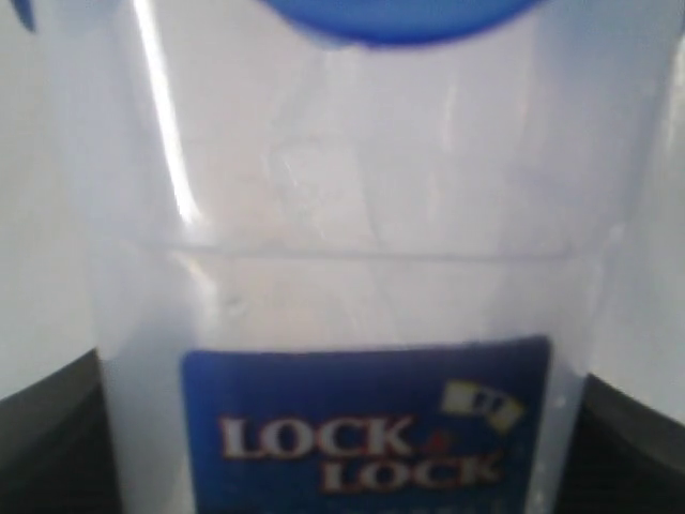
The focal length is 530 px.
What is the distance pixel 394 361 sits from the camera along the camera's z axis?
85 millimetres
